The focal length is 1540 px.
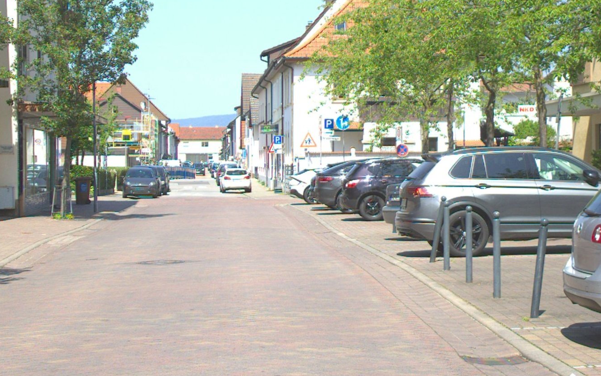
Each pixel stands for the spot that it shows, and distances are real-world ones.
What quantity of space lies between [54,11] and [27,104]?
11.3ft

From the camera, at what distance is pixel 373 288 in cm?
1854

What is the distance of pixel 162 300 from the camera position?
17379 mm

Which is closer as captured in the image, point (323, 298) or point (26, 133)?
point (323, 298)

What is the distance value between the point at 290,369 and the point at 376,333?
8.96 ft

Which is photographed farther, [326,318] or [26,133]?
[26,133]

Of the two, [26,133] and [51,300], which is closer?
[51,300]

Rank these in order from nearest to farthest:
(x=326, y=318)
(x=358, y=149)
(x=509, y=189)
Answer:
1. (x=326, y=318)
2. (x=509, y=189)
3. (x=358, y=149)

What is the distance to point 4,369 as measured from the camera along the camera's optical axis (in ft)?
38.0

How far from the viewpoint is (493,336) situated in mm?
14084

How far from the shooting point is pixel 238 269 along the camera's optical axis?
73.5ft

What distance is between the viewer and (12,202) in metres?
43.9

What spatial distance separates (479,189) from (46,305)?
8.26 metres

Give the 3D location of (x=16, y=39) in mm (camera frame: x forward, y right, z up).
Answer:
(42035, -7771, 4027)

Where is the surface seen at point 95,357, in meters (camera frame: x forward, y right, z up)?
(12.22, -1.62, -1.33)

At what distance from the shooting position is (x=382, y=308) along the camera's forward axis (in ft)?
53.7

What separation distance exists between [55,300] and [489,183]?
772cm

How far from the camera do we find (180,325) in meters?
14.6

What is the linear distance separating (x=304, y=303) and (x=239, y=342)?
143 inches

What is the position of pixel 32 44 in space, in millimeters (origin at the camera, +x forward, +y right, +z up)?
(44215, -7709, 4103)

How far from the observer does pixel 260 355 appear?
12353mm

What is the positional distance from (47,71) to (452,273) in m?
30.2

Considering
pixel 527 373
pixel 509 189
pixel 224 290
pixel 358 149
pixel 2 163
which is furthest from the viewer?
pixel 358 149
